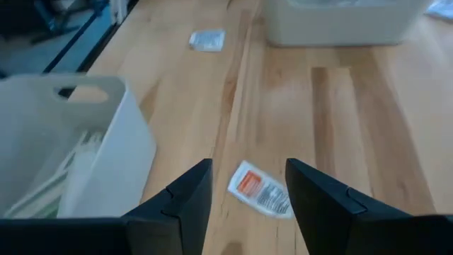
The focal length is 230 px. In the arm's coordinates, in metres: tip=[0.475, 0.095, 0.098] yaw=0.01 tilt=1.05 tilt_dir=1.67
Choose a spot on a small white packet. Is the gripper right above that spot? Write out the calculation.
Small white packet: at (258, 190)
Spot straight below the gripper: (263, 226)
Gap right in the image ≈ -0.001 m
Gap up in the image ≈ 0.029 m
Image right, in the arm's axes = (cos(yaw), sin(yaw)) = (cos(0.01), sin(0.01)) = (1.000, 0.010)
Image up, in the arm's axes = (-sin(yaw), cos(yaw)) = (-0.010, 1.000)
Move = gap right * image right + gap up * image up = -0.001 * (1.000, 0.010) + 0.029 * (-0.010, 1.000) = (-0.001, 0.029) m
Goal = tip + move = (0.475, 0.095) + (-0.001, 0.029) = (0.474, 0.124) m
Length of the move = sqrt((-0.001)^2 + 0.029^2) = 0.029 m
Lined up (within 0.02 m)? 0.029 >= 0.02, so no
